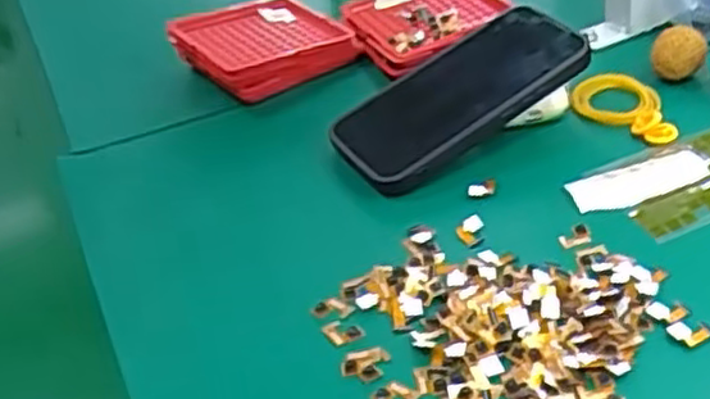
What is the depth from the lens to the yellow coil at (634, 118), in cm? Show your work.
Opposite edges: (573, 89), (679, 132)
Physical size across the view: about 7.3 cm
Size in the image = sqrt((679 - 573)^2 + (132 - 89)^2) = 114 px
Focal length: about 850 px
Distance = focal length * physical size / size in the image = 850 * 7.3 / 114 = 54.4 cm
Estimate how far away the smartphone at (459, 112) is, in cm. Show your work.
Opposite edges: (354, 170), (571, 28)
Physical size across the view: about 15.6 cm
Size in the image = sqrt((571 - 354)^2 + (170 - 28)^2) = 259 px
Distance = focal length * physical size / size in the image = 850 * 15.6 / 259 = 51.2 cm
